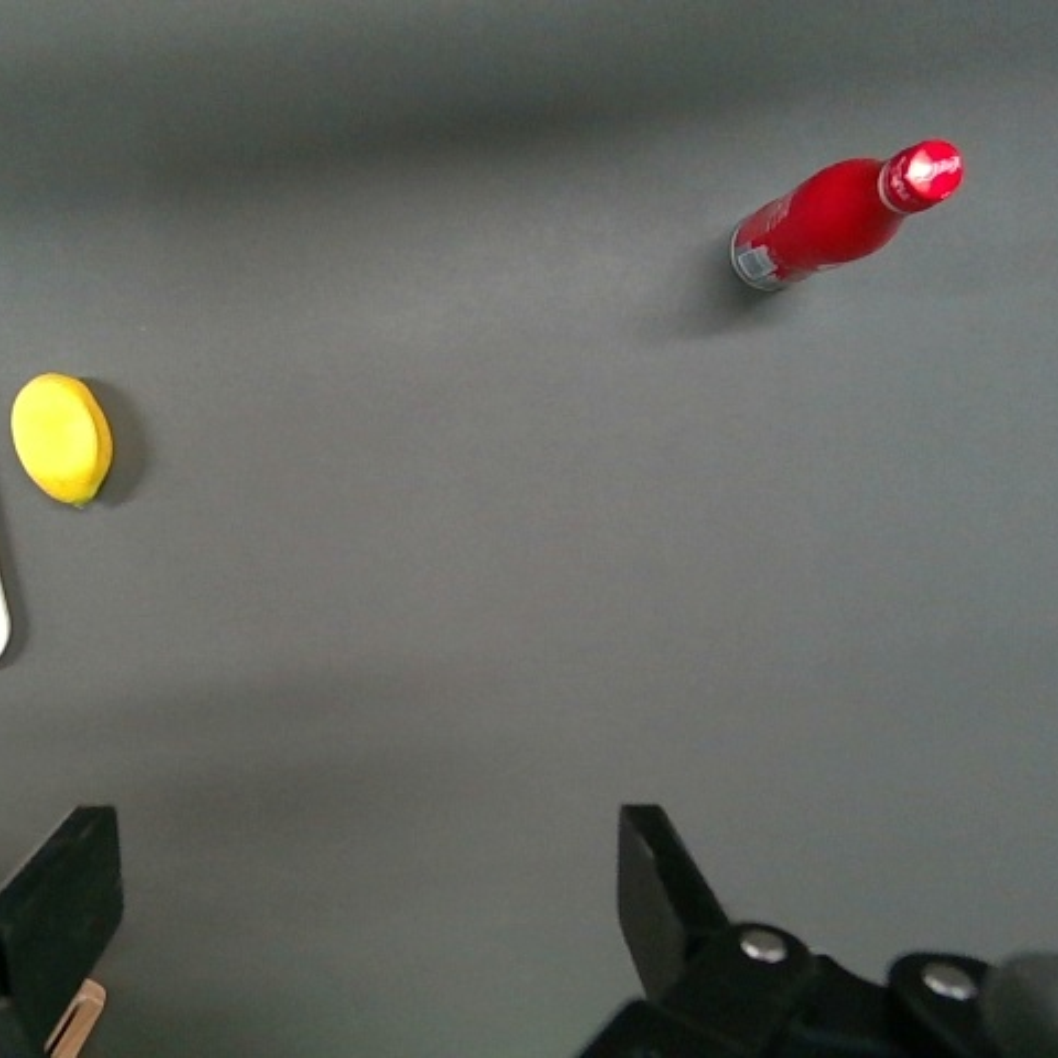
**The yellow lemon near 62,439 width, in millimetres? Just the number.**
57

